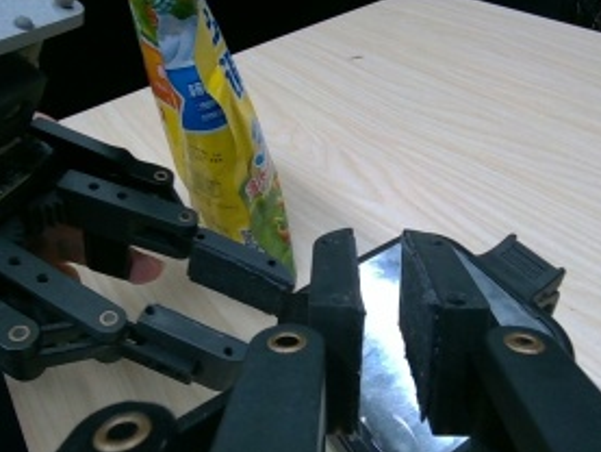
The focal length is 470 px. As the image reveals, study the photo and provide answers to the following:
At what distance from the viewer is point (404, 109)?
0.404 m

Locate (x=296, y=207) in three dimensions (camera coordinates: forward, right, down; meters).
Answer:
(0.326, -0.002, -0.012)

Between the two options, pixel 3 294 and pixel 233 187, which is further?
pixel 233 187

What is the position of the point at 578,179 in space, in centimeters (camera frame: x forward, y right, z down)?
(31.3, 19.3, -3.3)

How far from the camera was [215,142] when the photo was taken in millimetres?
208

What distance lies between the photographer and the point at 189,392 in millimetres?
234

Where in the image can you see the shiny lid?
(389, 411)

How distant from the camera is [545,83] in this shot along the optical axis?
41.3 cm

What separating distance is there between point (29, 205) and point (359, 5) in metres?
1.569

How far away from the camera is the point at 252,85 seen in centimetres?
47.0

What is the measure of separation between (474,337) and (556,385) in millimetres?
17

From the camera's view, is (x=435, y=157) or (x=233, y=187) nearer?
(x=233, y=187)

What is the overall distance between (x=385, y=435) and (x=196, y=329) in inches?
2.56

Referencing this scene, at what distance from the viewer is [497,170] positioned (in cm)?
33.0

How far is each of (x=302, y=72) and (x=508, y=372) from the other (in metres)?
0.454

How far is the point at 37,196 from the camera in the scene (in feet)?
0.557

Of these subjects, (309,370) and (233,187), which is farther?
(233,187)

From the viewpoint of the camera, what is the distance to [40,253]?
196 millimetres
